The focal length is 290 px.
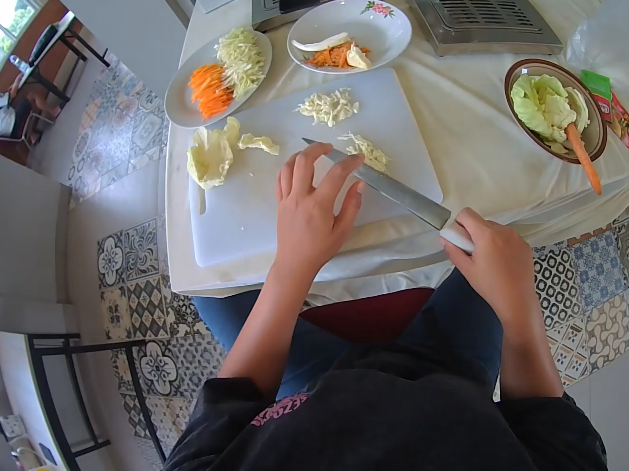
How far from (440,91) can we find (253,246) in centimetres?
35.2

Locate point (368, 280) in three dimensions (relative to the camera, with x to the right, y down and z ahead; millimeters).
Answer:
(195, 167, 1052)

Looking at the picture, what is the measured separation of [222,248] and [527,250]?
0.38 metres

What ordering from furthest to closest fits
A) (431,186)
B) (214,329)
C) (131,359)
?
(131,359), (214,329), (431,186)

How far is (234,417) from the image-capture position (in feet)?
0.81

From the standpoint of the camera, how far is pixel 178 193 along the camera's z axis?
1.458 feet

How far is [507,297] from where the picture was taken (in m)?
0.24

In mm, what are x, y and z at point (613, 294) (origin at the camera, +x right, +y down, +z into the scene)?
(1317, 292, 775)

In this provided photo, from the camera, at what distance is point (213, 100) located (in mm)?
424

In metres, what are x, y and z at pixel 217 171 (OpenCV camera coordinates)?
(-0.143, -0.091, 0.404)

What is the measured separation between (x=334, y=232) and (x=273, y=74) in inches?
12.76

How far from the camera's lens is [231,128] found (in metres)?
0.41

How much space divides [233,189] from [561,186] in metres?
0.48

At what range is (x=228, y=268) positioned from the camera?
0.40m

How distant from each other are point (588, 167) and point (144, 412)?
1.81 m

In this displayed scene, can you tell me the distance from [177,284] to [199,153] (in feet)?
0.66

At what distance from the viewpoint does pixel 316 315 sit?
0.65m

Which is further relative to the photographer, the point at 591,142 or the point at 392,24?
the point at 392,24

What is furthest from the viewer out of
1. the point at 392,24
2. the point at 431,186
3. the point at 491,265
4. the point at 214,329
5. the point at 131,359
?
the point at 131,359

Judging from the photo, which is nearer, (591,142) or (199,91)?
(591,142)

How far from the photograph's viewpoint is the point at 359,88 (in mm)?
391

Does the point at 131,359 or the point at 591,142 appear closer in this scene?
the point at 591,142

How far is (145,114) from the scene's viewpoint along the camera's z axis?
1.64m
